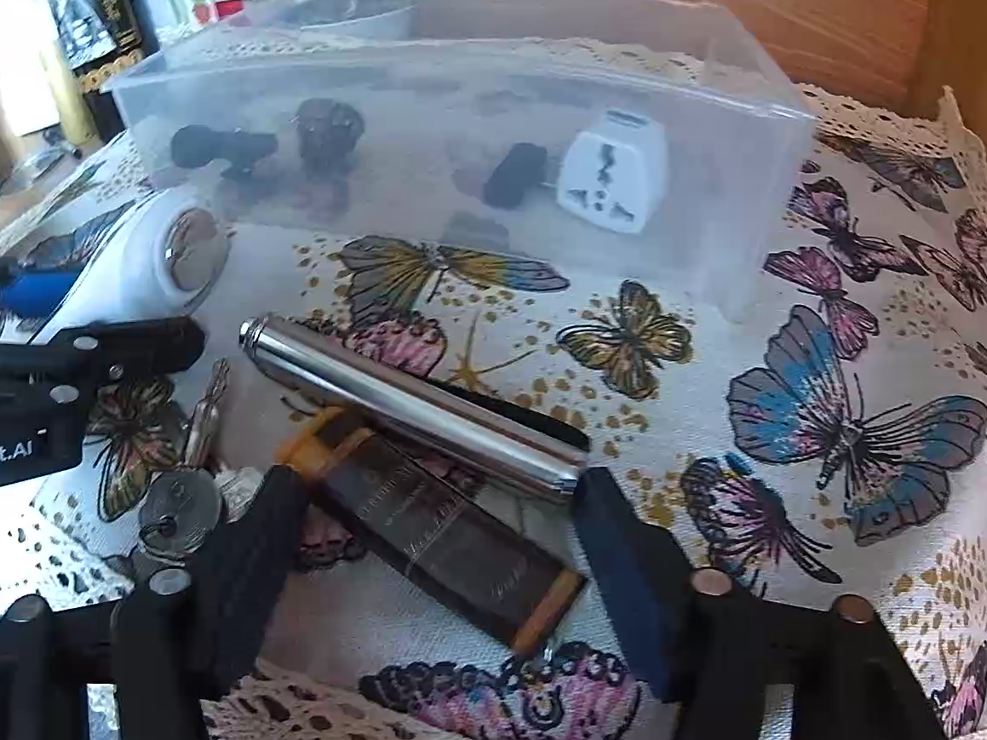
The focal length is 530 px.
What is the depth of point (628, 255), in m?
0.163
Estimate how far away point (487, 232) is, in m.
0.175
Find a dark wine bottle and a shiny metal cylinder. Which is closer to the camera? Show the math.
Dark wine bottle: pixel (111, 37), depth ≈ 26.4 cm
Shiny metal cylinder: pixel (528, 460), depth ≈ 11.3 cm
Comparison: 11.3 < 26.4
Answer: shiny metal cylinder
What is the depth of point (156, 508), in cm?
12.2
